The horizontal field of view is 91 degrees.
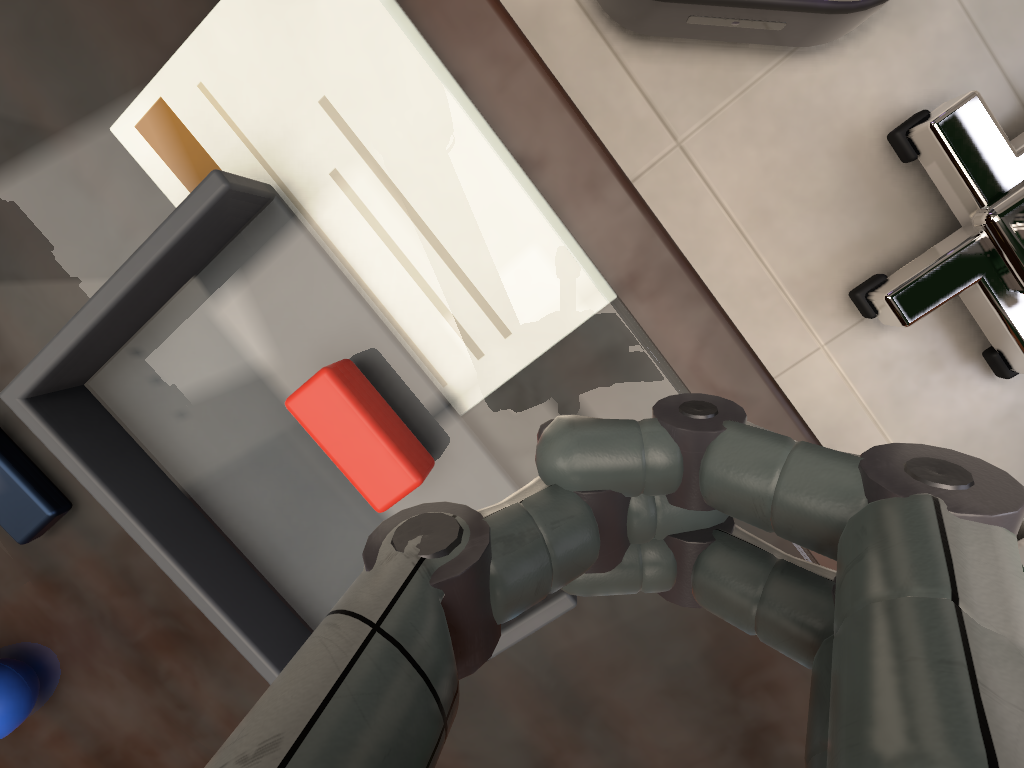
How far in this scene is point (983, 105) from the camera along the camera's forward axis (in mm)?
747

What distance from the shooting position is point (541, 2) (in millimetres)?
856

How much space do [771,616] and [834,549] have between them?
0.062 feet

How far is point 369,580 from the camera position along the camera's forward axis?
0.071 m

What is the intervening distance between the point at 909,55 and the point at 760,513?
110.1cm

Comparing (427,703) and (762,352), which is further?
(762,352)

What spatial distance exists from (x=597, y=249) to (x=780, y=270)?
854mm

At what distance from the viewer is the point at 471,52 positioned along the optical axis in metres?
0.187

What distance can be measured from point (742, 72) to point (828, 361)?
20.71 inches

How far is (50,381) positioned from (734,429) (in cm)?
24.6

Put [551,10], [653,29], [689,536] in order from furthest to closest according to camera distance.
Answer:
[551,10], [653,29], [689,536]

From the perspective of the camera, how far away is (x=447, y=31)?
0.187m

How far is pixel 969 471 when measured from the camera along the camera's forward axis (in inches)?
2.65

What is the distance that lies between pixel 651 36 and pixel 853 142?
38.4 cm

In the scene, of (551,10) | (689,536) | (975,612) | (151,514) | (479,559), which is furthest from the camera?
(551,10)

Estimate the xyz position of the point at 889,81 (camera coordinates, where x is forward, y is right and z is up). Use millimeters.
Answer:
(829, 617, 495)

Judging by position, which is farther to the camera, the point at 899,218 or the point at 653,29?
the point at 899,218

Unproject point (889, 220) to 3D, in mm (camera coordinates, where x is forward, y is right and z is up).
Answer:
(873, 650, 282)

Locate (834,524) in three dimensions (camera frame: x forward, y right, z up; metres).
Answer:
(0.071, 0.045, -0.020)

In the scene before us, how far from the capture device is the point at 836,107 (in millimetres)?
845

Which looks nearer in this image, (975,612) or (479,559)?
(975,612)

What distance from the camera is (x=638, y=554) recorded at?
9.6cm

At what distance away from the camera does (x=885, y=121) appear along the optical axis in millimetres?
841
